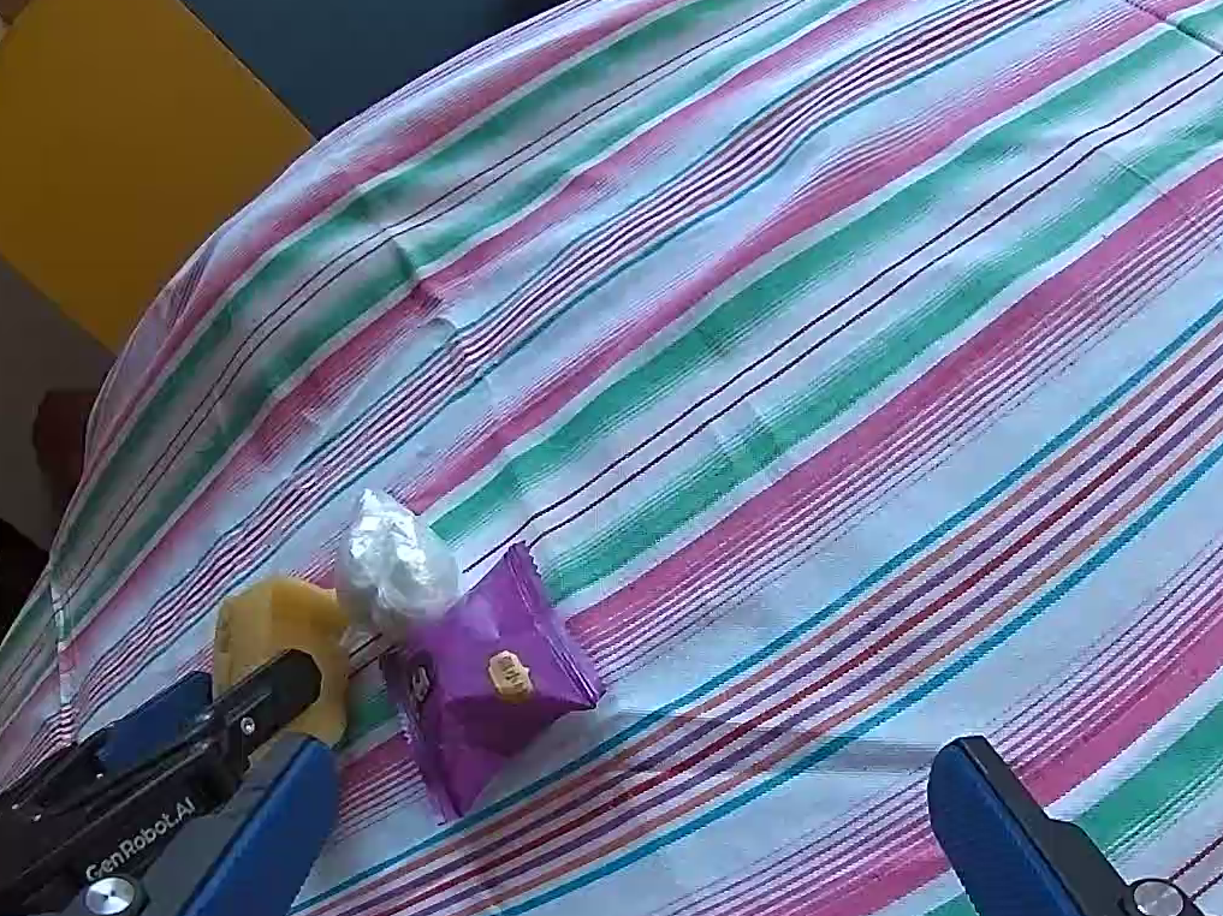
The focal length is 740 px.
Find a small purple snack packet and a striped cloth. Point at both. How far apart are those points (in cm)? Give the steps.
Small purple snack packet: pixel (487, 673), depth: about 18.6 cm
Striped cloth: pixel (1048, 315), depth: about 18.1 cm
Gap across the image: about 18.4 cm
Depth gap = 18.6 - 18.1 = 0.5 cm
Straight-line distance = sqrt(gap across the image^2 + depth gap^2) = sqrt(18.4^2 + 0.5^2) = 18.4 cm
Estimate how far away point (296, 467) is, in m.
0.31
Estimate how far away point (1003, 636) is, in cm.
15.8
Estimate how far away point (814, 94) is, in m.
0.26
